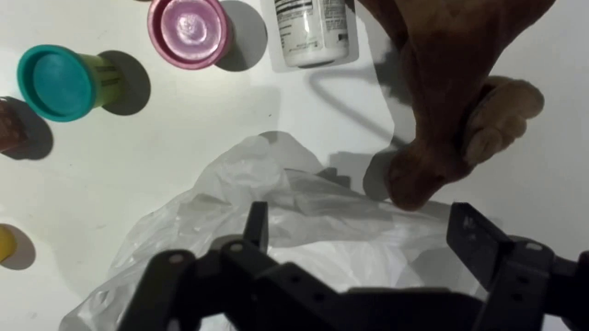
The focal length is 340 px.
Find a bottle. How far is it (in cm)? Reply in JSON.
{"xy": [311, 19], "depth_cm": 22.3}
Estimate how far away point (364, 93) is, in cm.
26.9
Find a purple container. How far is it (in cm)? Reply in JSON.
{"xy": [189, 23], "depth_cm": 21.3}
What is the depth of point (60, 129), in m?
0.29
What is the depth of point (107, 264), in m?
0.33
